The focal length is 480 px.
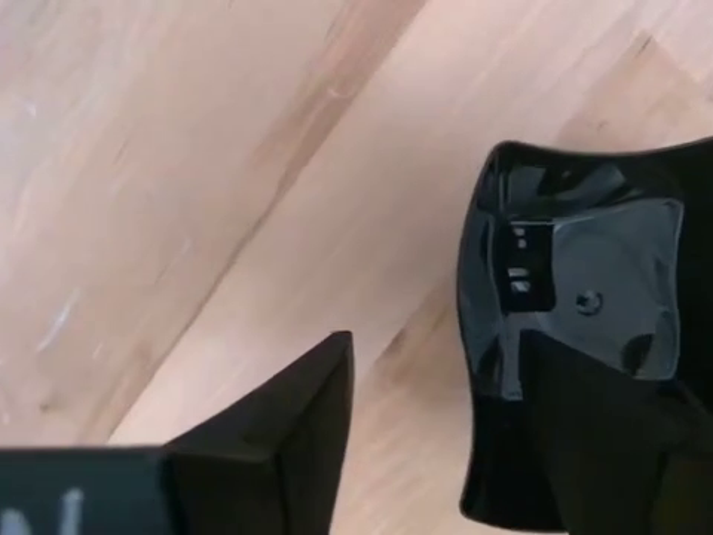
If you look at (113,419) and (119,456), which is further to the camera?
(113,419)

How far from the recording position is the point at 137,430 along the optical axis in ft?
0.454

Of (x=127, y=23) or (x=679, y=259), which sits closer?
(x=679, y=259)

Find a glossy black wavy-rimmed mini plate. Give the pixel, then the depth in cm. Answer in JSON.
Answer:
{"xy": [615, 283], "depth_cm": 9.4}

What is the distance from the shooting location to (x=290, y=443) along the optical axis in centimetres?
6.3

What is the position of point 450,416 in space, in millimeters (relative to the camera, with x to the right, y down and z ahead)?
(28, 45, 141)

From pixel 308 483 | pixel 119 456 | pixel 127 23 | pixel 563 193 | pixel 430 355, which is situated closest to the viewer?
pixel 119 456

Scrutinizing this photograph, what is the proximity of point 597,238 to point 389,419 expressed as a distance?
0.263 ft

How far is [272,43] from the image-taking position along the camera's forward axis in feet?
0.382

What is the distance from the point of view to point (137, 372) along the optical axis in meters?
0.134

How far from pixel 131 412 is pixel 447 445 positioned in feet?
0.298

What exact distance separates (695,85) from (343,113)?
0.094m

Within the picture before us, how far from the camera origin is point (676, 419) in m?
0.062

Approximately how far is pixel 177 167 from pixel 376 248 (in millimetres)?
54

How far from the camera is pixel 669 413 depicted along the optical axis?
6.4cm

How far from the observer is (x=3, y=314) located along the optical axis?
0.130m

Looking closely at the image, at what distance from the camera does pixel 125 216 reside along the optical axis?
125 mm

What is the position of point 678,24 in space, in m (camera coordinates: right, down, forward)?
(0.083, -0.063, 0.117)
